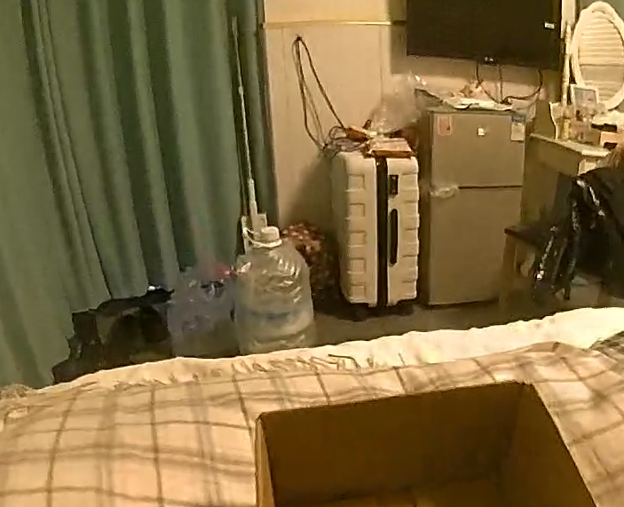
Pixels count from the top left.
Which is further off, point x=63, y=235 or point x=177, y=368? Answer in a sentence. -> From the camera's viewpoint, the farther of point x=63, y=235 and point x=177, y=368 is point x=63, y=235.
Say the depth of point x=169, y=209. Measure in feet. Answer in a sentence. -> From where the picture was taken, point x=169, y=209 is about 7.7 feet away.
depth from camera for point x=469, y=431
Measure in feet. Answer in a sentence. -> The distance from the camera to point x=469, y=431 comes out to 1.4 feet.
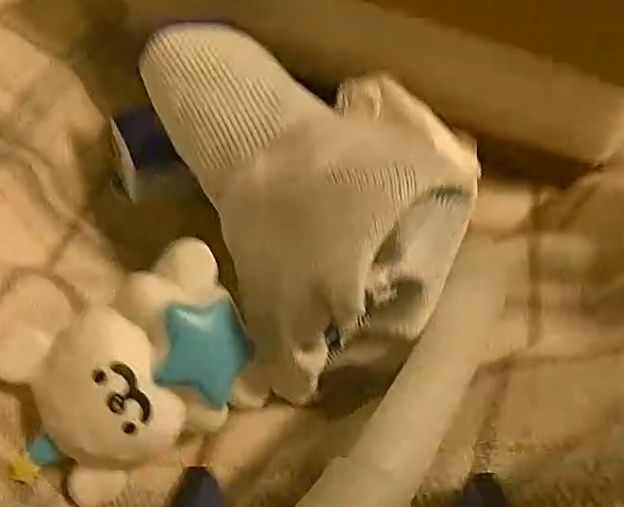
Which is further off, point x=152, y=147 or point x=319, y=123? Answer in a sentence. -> From the camera's viewpoint, the farther of point x=152, y=147 and point x=319, y=123 is point x=152, y=147.
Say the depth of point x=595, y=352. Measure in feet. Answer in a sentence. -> From where the picture was taken, point x=595, y=352 is about 0.4 feet away.
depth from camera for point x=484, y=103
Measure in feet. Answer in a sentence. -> The distance from the camera to point x=484, y=103 comes out to 0.7 feet.
